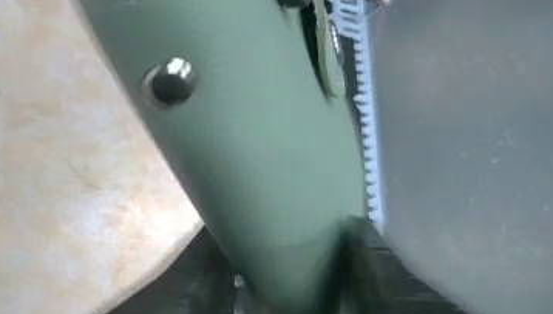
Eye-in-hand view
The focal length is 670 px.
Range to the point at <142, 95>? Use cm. 8.5 cm from the camera.
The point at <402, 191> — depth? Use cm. The point at <402, 191> sits about 57.1 cm away.
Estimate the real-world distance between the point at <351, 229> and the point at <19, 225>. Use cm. roughly 35.8 cm
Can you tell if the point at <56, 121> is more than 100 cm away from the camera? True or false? False.
